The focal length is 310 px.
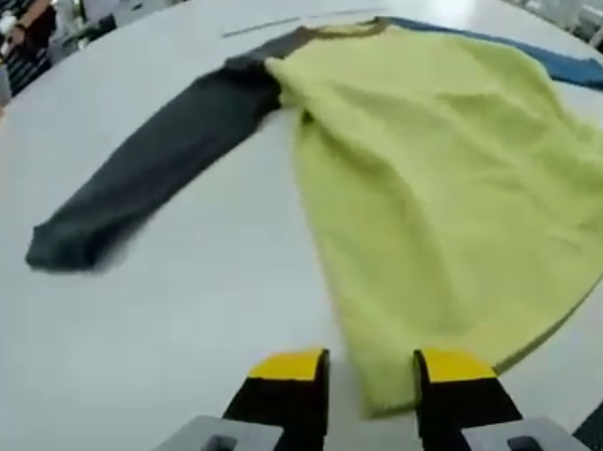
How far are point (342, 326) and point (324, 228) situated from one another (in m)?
0.06

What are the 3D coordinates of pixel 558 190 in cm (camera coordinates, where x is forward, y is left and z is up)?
(16.3, -17.9, 2.5)

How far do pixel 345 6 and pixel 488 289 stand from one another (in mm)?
531

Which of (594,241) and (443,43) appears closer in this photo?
(594,241)

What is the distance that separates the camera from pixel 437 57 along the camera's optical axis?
0.921 ft

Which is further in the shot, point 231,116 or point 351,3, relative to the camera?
point 351,3

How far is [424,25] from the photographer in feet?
1.16

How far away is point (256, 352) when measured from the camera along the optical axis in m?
0.14

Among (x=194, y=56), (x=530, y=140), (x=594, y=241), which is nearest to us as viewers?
(x=594, y=241)

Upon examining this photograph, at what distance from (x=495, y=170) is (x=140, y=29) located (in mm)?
862

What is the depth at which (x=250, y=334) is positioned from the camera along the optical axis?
0.15 m

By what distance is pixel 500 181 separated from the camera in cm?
17.4

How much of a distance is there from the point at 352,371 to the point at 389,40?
14.10 inches

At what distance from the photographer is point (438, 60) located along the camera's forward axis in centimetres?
27.6

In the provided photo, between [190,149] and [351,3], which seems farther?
[351,3]

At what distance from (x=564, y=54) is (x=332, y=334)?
1.831 ft

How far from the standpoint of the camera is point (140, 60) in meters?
0.43

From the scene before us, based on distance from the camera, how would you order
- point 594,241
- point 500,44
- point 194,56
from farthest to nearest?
point 194,56 > point 500,44 > point 594,241

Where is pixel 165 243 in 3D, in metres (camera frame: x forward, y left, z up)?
(0.194, 0.092, -0.012)

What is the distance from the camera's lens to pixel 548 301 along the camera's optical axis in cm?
12.2

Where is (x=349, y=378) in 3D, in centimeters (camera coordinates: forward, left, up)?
(12.7, -1.9, -6.9)

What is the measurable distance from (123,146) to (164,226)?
116mm

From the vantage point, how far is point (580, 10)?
104.8 cm
